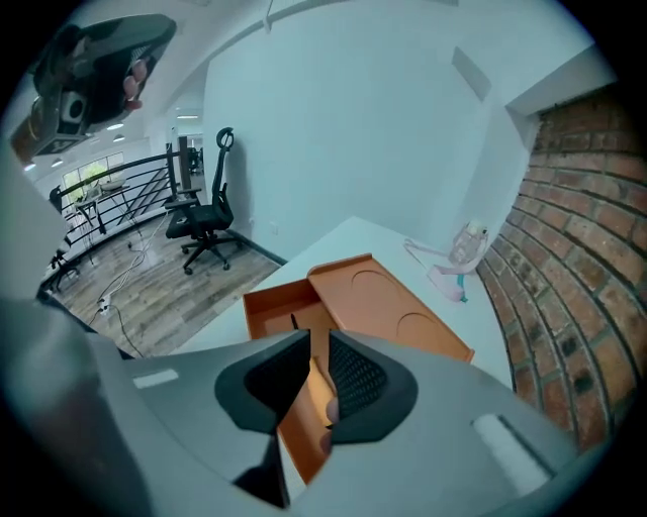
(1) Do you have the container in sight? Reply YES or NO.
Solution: YES
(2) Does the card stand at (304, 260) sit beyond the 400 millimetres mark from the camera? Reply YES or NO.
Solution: I can't spot any card stand.
